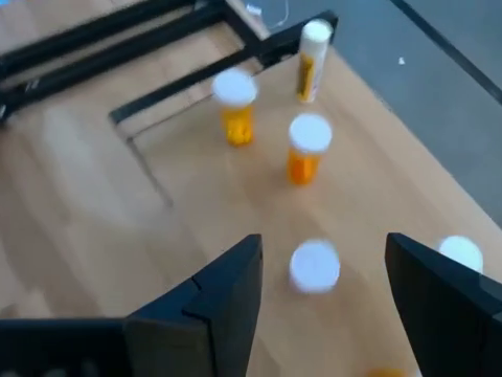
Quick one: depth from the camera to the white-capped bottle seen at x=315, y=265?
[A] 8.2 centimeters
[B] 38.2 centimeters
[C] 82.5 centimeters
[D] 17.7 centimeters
D
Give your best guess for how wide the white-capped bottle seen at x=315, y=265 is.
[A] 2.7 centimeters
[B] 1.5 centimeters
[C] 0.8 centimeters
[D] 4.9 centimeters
A
